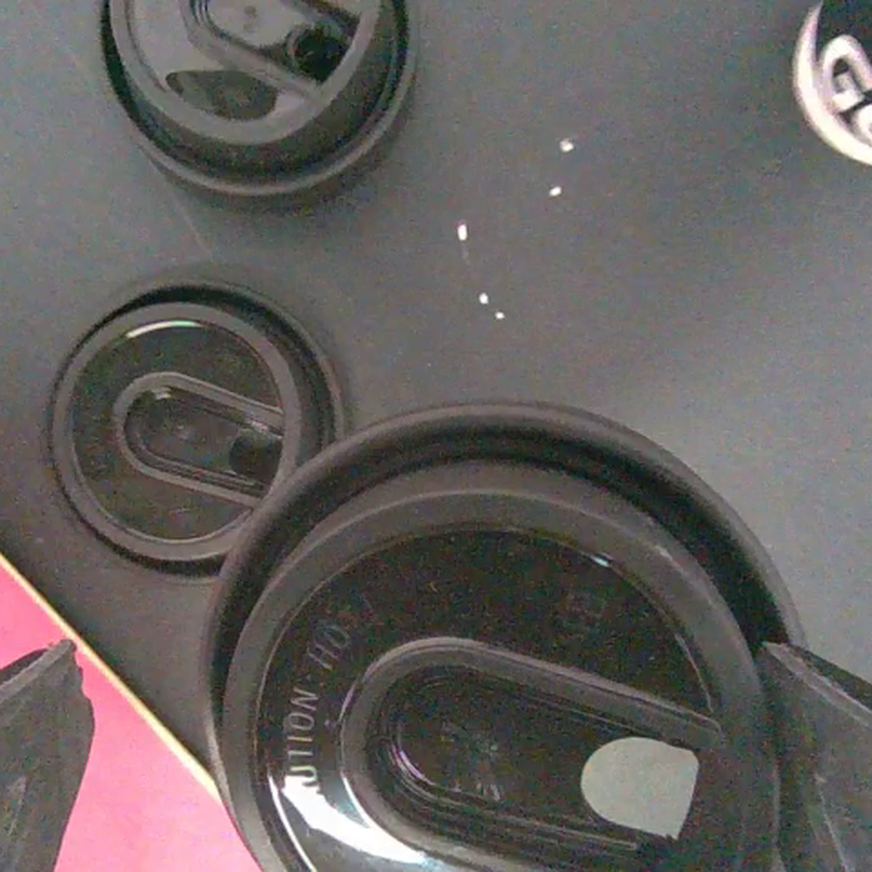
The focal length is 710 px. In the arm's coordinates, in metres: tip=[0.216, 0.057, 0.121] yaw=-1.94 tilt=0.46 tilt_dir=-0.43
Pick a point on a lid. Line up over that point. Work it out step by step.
Lid: pixel (260, 99)
Going straight down, the gripper lands at: (416, 685)
Error right in the image ≈ -0.036 m
Error up in the image ≈ 0.121 m
Image right, in the arm's axes = (cos(yaw), sin(yaw)) = (cos(-1.94), sin(-1.94)) = (-0.361, -0.933)
Image up, in the arm's axes = (-sin(yaw), cos(yaw)) = (0.933, -0.361)
Move = error right * image right + error up * image up = -0.036 * (-0.361, -0.933) + 0.121 * (0.933, -0.361) = (0.126, -0.010) m
Goal = tip + move = (0.216, 0.057) + (0.126, -0.010) = (0.342, 0.047) m
Length of the move = sqrt(0.126^2 + (-0.010)^2) = 0.126 m
Lined up before moving (within 0.02 m)? 0.126 >= 0.02, so no
